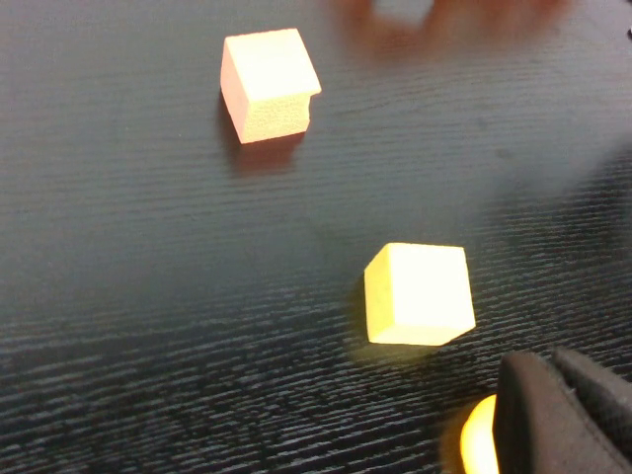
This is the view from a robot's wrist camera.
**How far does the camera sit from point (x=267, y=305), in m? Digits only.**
0.278

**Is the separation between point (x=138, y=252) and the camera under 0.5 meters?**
yes

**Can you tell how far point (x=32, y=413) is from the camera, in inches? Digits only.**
9.4

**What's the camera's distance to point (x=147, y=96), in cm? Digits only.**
31.3

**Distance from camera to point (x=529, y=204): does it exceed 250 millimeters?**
yes

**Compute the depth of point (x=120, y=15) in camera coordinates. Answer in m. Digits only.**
0.331

